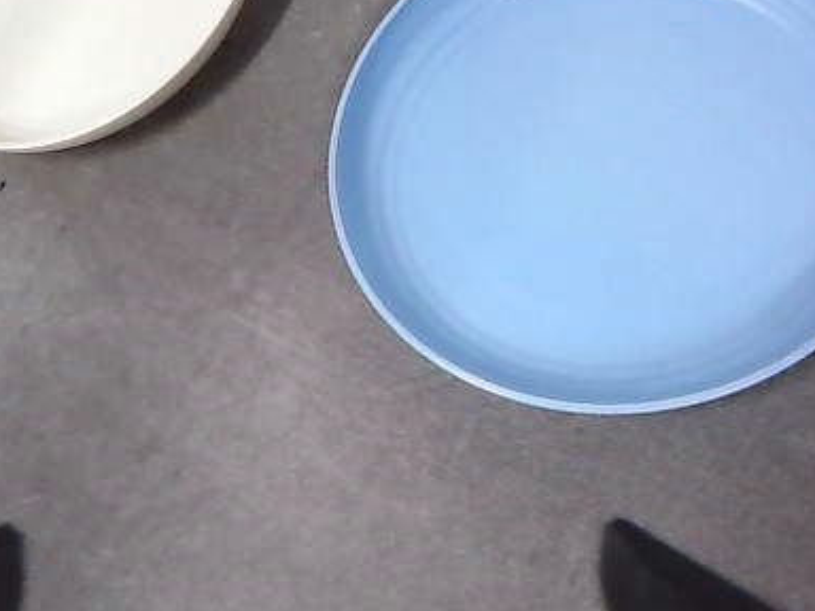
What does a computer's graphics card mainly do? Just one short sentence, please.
It processes and renders the images shown on the screen.
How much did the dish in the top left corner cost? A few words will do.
Can't tell from a photo.
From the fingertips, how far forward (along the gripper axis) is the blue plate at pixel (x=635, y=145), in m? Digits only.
0.248
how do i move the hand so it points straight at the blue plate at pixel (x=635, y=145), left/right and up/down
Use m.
right 0.118 and up 0.006
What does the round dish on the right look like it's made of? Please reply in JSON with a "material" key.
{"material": "plastic"}
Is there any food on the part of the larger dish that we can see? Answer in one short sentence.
No, the visible part of it is empty.
